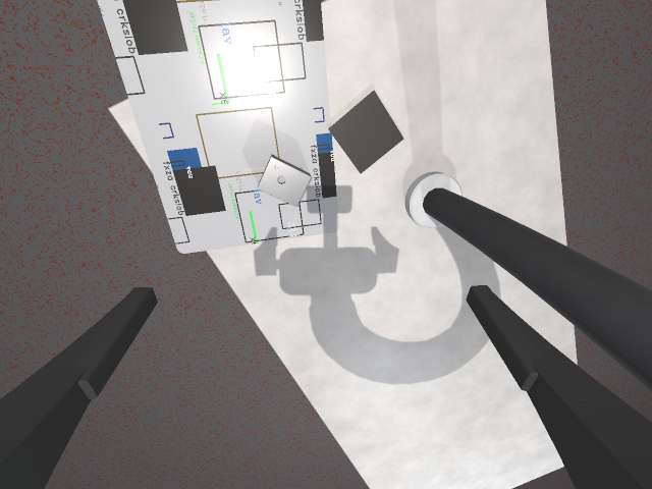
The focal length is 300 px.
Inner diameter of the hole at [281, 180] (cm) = 1.2
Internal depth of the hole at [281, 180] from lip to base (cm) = 0.9
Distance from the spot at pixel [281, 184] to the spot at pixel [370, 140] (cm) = 14.8
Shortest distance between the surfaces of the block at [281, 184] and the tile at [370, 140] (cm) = 6.1
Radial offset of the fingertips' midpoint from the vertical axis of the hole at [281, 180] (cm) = 2.5
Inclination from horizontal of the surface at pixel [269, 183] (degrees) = 0
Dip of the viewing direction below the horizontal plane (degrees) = 66
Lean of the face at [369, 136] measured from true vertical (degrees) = 90
